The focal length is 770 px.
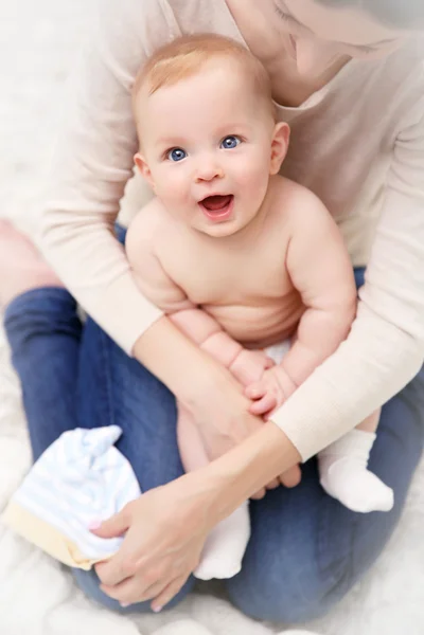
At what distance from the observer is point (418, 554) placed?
1.00 m

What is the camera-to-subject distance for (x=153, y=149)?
2.60ft

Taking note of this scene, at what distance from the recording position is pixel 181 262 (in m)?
0.89

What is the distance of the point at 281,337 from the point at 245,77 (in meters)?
0.33

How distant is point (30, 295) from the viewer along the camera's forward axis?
3.68 ft

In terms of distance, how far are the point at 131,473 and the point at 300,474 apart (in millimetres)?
208

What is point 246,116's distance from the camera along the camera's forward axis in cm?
77

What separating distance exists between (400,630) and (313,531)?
15 cm

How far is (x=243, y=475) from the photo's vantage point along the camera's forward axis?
0.84 m

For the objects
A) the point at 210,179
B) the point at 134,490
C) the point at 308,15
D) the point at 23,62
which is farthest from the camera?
the point at 23,62

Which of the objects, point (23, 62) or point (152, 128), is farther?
point (23, 62)

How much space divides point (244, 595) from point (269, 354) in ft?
0.98

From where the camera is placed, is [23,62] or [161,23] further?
[23,62]

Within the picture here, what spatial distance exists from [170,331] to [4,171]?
26.3 inches

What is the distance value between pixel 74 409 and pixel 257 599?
333mm

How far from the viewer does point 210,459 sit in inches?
36.5

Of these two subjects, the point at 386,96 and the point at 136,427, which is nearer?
the point at 386,96

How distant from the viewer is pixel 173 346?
0.90 metres

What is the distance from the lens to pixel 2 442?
1072mm

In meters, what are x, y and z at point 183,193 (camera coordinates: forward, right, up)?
(0.79, -0.03, 0.13)

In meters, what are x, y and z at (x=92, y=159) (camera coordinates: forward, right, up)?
(0.89, -0.14, 0.18)

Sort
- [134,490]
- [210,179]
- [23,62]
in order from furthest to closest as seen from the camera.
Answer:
[23,62]
[134,490]
[210,179]

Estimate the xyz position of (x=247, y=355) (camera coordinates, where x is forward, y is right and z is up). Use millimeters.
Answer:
(929, 43, -45)
